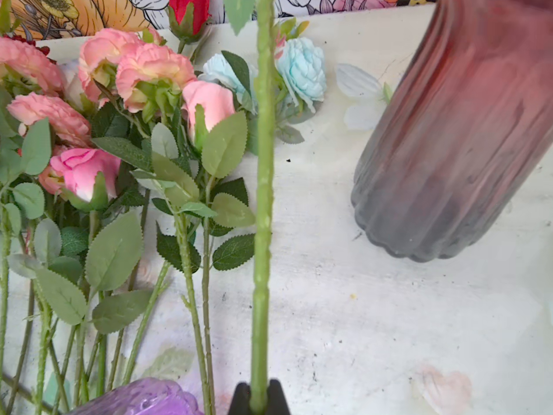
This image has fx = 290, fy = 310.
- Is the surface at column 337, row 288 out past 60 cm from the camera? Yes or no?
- no
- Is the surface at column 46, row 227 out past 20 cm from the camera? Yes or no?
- yes
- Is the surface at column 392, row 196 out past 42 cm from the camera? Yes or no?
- no
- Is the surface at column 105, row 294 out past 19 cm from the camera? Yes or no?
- yes
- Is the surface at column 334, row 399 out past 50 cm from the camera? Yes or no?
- no
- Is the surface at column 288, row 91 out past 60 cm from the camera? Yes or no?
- no
